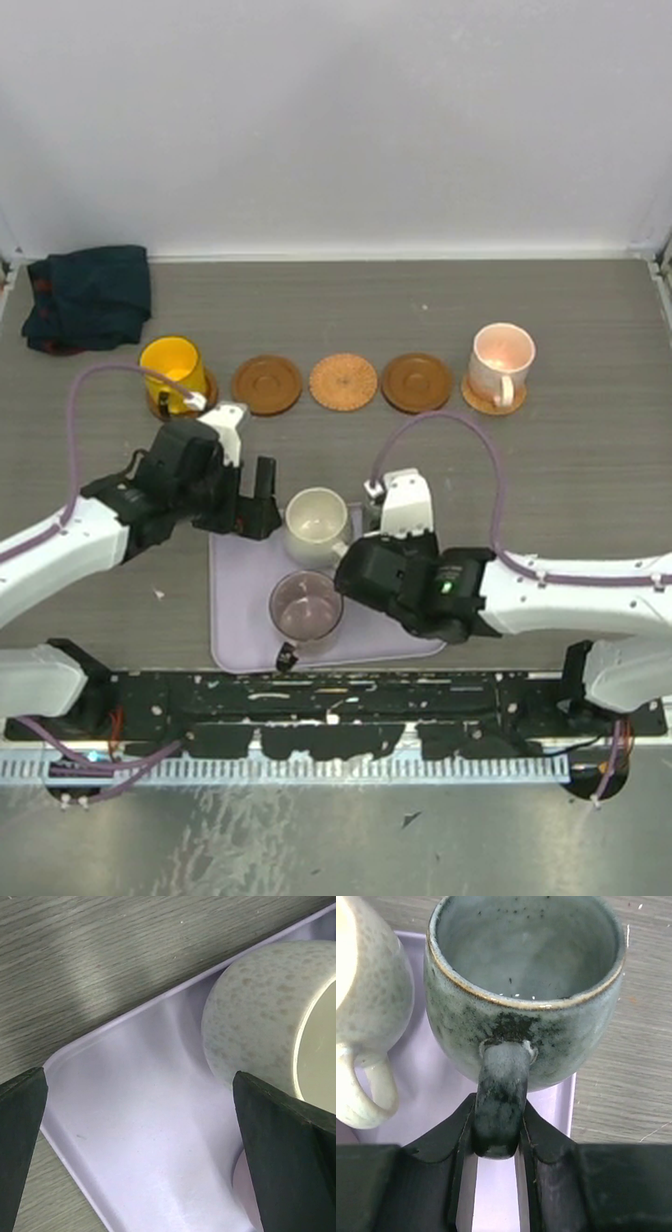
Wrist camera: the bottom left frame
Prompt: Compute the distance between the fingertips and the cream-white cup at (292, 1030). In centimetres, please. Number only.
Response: 6.8

